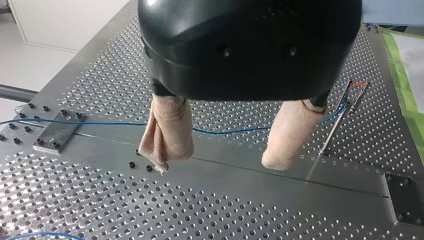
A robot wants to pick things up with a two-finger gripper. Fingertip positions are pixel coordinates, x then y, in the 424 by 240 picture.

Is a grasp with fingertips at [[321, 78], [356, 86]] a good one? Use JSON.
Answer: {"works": false, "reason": "misses"}

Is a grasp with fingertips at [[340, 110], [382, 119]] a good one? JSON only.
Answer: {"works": false, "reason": "misses"}

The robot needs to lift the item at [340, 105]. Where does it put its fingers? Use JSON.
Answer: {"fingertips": [[335, 95], [367, 98]]}

